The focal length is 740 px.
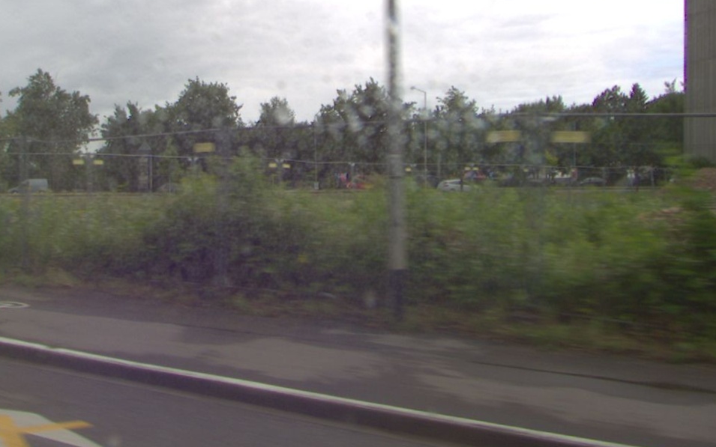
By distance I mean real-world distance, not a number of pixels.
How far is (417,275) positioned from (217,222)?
2.50m

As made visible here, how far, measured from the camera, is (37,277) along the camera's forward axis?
9735 mm

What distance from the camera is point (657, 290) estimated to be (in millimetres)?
7184

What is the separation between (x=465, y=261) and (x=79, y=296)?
4.59 m

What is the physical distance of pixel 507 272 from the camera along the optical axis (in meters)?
7.99

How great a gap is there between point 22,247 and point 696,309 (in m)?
8.53

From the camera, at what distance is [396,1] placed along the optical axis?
23.6 ft

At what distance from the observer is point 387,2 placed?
7161 mm

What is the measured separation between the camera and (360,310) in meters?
7.81

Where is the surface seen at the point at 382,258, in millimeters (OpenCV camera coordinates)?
(235, 351, 7979)

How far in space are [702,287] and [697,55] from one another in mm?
75552

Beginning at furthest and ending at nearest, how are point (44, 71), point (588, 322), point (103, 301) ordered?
1. point (44, 71)
2. point (103, 301)
3. point (588, 322)

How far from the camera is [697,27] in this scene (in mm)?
74977

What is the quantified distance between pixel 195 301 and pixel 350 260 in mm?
1825

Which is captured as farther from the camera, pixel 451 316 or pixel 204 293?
pixel 204 293

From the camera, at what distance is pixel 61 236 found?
10.2m

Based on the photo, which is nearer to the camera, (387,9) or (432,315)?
(387,9)

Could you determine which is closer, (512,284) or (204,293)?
(512,284)

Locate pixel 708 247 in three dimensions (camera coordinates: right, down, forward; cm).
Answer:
(290, 18, 690)

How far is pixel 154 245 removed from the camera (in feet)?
29.7

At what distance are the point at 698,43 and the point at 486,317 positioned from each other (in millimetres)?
75923

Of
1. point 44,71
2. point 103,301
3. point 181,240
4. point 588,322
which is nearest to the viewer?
point 588,322

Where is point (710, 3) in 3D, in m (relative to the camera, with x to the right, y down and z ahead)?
(31.75, -19.60, 73.70)
